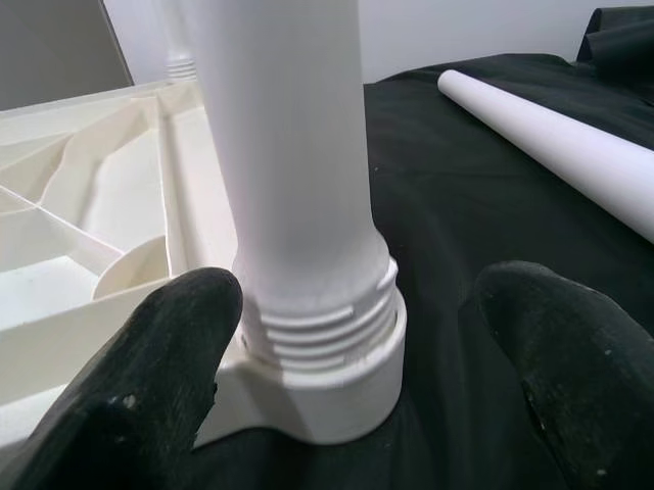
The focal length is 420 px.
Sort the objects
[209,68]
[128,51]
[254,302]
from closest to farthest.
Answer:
[209,68]
[254,302]
[128,51]

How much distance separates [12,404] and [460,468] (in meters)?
0.114

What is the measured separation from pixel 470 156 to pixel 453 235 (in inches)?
3.68

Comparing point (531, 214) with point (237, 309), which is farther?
point (531, 214)

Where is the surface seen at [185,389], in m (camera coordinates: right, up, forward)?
(-0.023, -0.025, 0.068)

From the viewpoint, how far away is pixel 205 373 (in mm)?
76

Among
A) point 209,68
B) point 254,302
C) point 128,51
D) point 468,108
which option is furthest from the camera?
point 128,51

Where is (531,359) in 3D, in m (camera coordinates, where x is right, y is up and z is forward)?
(0.039, -0.023, 0.077)

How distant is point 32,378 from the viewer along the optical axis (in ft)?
0.339

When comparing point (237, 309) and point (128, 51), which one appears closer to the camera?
point (237, 309)

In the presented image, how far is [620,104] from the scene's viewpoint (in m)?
0.299

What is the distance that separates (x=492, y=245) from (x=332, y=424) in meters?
0.112

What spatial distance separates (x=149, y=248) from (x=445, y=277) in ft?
0.379

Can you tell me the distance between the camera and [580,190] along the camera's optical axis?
0.186 metres

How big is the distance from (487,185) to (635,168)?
7.3 centimetres

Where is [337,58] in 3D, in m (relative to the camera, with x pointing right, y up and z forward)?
(0.002, 0.032, 0.072)

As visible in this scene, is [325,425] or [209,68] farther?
[325,425]

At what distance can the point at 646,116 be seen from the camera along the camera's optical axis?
0.910 feet

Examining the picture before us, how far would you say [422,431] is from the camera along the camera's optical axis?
11.7cm

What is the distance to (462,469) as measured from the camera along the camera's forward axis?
4.16 inches

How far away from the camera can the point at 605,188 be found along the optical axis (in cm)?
17.0

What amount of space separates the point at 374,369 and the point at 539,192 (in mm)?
161

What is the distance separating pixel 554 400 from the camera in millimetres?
71
